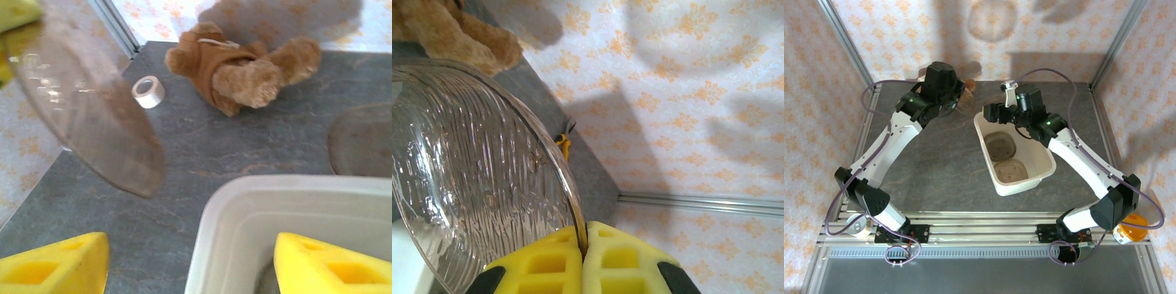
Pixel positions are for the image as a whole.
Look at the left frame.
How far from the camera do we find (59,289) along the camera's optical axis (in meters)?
0.061

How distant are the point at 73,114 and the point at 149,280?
1.180 feet

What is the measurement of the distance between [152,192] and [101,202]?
0.390 m

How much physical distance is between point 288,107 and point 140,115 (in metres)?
0.364

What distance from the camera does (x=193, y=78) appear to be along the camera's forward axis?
488mm

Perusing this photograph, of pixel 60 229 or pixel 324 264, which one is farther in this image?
pixel 60 229

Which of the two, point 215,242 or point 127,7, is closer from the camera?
point 215,242

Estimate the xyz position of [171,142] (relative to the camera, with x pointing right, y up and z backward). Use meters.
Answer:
(-0.048, 0.009, -0.528)

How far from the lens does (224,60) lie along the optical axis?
447mm

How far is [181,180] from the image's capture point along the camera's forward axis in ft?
1.549

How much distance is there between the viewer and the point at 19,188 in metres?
0.661

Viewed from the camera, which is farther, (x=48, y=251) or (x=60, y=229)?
(x=60, y=229)

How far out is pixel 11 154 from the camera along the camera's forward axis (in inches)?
24.55

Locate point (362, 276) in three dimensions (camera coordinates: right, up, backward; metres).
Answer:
(0.044, -0.034, -0.071)

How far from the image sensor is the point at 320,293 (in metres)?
0.063

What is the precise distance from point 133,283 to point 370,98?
46.5 cm

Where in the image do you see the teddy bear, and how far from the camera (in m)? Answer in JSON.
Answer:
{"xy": [243, 68], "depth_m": 0.382}

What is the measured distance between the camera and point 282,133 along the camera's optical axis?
1.463 ft
